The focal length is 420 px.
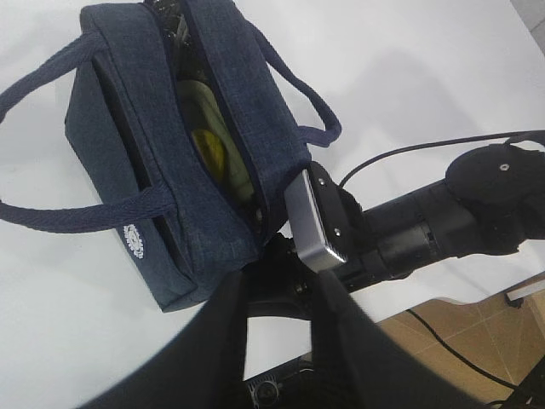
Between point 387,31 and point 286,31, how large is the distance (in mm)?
184

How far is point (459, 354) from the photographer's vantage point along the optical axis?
4.211 feet

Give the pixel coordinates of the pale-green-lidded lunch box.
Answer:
(223, 137)

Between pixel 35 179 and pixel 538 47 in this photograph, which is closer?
pixel 35 179

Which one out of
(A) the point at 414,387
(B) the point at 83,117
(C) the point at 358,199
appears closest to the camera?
(A) the point at 414,387

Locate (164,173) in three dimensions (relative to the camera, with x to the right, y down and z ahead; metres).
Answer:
(-0.066, -0.011, 0.259)

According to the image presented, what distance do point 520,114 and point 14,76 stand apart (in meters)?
0.746

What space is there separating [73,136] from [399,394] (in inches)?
15.75

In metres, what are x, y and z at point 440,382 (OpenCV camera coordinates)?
(0.027, 0.031, 0.069)

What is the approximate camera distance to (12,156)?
0.423 m

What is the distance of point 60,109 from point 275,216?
30.4cm

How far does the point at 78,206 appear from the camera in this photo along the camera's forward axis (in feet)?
1.393

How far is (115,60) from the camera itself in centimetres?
26.3

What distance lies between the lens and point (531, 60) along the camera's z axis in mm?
797

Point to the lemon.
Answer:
[209,149]

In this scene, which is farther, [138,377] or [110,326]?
[110,326]

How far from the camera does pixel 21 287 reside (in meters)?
0.382

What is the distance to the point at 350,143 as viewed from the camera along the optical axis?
570 mm

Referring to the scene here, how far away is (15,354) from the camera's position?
14.22 inches
